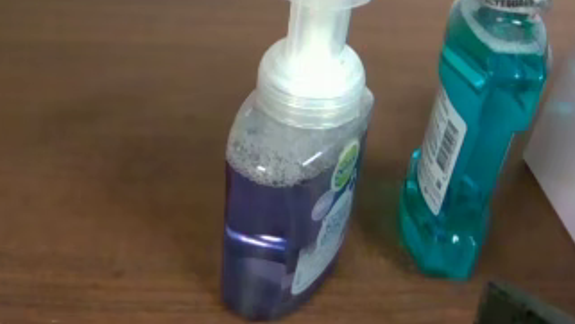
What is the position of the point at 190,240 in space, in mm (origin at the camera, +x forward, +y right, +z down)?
(315, -53, 42)

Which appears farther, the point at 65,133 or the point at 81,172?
the point at 65,133

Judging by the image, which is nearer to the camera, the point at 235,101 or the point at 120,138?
the point at 120,138

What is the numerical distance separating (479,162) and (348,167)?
65 mm

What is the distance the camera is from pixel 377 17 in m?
0.541

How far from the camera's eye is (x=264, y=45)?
0.485 metres

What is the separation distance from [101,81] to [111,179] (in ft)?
0.379

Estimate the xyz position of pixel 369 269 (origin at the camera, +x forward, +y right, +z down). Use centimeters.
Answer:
(31.3, 4.0, 5.4)

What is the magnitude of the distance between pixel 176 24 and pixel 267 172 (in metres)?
0.319

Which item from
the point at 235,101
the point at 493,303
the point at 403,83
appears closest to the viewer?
the point at 493,303

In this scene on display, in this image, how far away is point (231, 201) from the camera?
24.6cm

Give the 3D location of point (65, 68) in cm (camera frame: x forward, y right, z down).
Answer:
(43.8, -17.6, -7.3)

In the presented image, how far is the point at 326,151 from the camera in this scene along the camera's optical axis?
22.9cm

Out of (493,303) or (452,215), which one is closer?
(493,303)

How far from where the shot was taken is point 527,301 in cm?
9.2

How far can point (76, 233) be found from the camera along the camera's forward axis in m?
0.310

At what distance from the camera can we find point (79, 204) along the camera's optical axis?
32.7cm

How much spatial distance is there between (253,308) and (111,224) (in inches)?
3.81

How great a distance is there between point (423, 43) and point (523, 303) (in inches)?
17.26

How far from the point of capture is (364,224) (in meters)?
0.337

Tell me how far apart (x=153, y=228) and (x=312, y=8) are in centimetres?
16.9

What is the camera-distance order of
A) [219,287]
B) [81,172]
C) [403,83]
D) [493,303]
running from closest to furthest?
1. [493,303]
2. [219,287]
3. [81,172]
4. [403,83]

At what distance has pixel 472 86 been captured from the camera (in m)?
0.254
